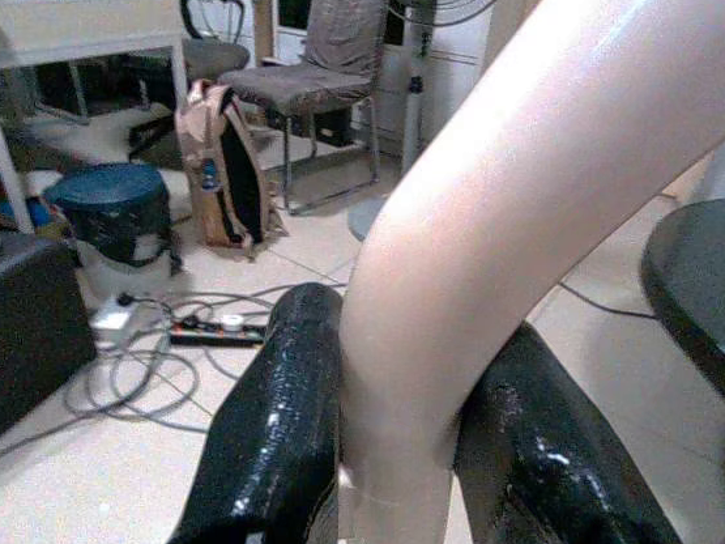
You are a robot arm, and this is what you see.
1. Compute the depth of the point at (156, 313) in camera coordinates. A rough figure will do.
Roughly 120 cm.
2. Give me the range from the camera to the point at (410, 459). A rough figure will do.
Roughly 8 cm.
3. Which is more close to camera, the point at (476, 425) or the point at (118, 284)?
The point at (476, 425).
